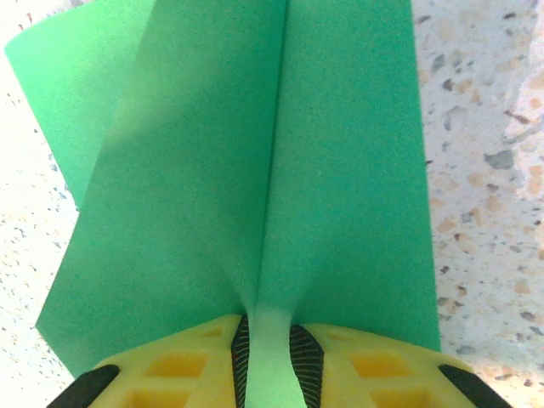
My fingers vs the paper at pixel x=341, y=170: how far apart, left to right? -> 1.3 centimetres to the right, more or less.
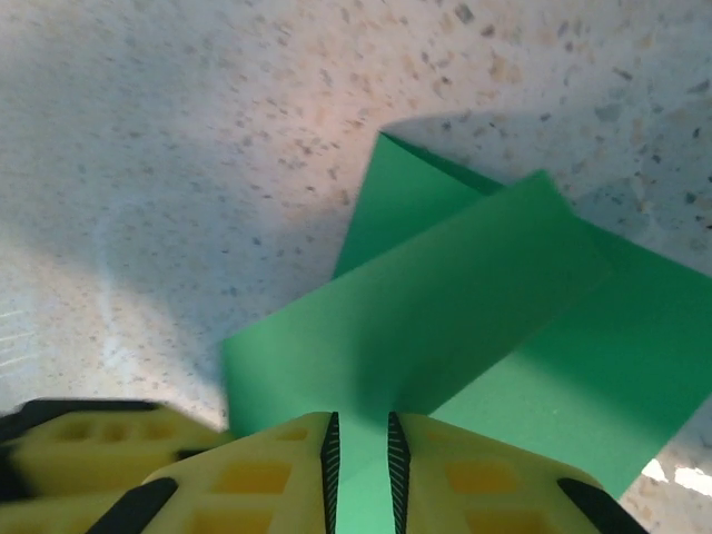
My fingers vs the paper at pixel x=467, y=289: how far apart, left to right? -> 2.2 centimetres to the right, more or less.
